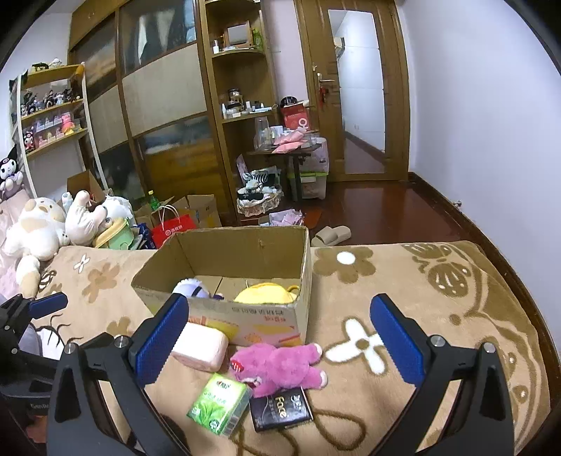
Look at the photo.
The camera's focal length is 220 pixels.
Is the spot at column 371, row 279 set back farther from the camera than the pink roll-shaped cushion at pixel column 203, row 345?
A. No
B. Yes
B. Yes
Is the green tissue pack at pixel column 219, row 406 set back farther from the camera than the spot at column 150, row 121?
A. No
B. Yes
A. No
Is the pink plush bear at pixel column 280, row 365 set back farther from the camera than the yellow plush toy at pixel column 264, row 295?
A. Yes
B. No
B. No
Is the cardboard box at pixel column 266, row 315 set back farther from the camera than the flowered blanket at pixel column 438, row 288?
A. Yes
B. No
B. No
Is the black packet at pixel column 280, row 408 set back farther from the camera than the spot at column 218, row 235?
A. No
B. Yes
A. No
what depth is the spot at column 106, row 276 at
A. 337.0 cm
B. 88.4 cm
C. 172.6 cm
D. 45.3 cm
D. 45.3 cm
